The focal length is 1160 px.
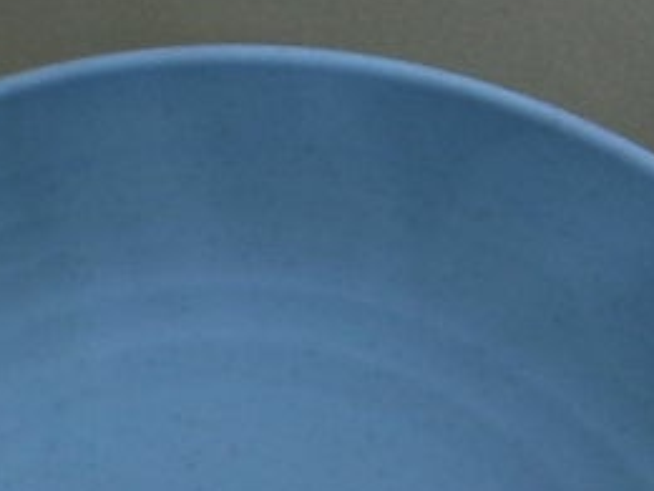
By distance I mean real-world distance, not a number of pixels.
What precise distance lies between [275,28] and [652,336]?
0.076 metres

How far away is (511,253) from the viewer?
0.587 ft

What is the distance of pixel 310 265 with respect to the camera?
0.600ft

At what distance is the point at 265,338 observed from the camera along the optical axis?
0.184 m

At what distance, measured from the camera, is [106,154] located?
17.5 cm

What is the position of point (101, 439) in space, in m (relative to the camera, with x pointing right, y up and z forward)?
(-0.036, -0.031, 0.181)

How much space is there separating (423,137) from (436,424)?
4.5cm

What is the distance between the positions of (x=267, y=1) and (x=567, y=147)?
0.056 meters

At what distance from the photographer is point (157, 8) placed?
194 mm

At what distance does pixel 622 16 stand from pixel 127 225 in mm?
87

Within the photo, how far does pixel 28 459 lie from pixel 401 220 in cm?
7.0

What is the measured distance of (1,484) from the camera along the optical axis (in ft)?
0.589

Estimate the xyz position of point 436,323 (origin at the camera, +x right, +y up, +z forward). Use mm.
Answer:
(17, -12, 183)

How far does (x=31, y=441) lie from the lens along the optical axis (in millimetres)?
181

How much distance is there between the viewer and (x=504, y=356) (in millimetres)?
183

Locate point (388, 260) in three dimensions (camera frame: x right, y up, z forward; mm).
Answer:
(9, -2, 182)

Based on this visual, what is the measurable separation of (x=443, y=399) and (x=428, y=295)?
1.6cm

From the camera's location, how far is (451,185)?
177 mm
